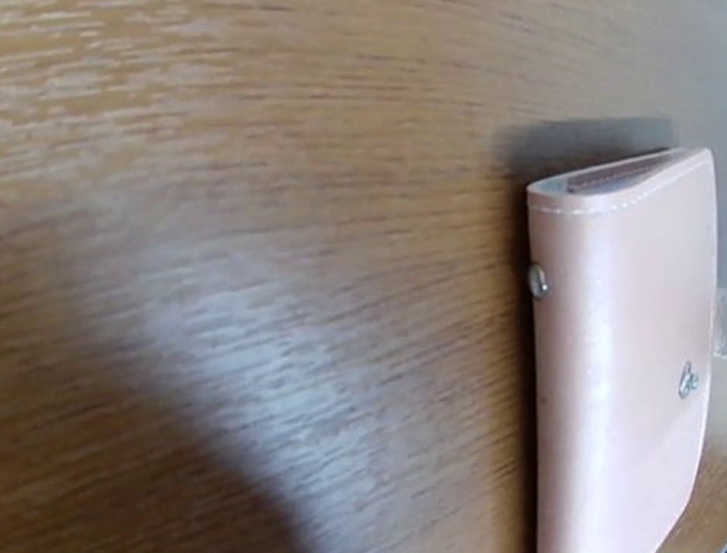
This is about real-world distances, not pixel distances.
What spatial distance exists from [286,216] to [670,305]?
86 millimetres

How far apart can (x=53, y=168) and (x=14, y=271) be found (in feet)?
0.039

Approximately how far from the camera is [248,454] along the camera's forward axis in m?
0.085

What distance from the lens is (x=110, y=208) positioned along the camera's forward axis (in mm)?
70

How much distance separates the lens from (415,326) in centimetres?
10.2

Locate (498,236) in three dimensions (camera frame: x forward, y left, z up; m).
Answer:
(0.111, -0.023, 0.007)

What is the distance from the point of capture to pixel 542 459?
121 millimetres

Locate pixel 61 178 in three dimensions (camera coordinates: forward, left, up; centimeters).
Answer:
(6.5, 3.3, 1.1)

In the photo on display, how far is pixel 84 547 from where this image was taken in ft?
0.234

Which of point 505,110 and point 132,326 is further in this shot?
point 505,110

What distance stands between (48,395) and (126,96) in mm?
35

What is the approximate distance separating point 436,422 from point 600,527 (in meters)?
0.046

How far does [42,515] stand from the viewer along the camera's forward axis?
6.7cm

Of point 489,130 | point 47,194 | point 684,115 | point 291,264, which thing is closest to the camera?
point 47,194

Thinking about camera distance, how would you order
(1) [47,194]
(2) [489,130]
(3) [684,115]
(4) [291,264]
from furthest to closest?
(3) [684,115] > (2) [489,130] > (4) [291,264] > (1) [47,194]

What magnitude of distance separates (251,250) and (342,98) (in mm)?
24

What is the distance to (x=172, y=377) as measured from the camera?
0.077m

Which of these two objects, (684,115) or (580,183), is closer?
(580,183)

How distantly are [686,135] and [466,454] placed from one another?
107mm

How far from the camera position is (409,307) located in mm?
100

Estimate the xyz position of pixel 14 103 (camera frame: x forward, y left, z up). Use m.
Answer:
(0.061, 0.037, 0.019)

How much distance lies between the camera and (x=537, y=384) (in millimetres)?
125

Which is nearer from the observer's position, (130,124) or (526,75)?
(130,124)
